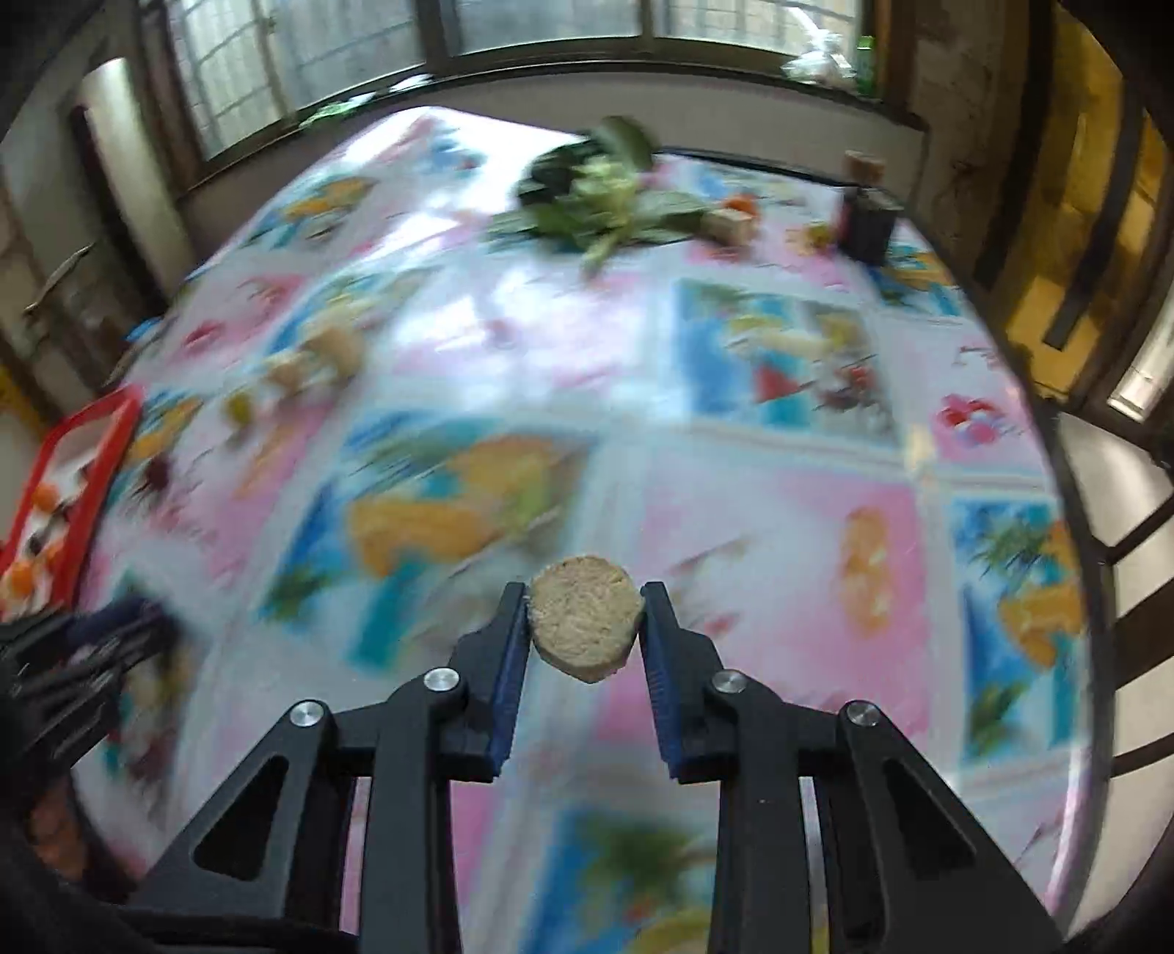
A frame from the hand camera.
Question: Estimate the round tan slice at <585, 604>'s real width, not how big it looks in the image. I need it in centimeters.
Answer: 2.7 cm

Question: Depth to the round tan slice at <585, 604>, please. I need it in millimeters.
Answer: 105 mm

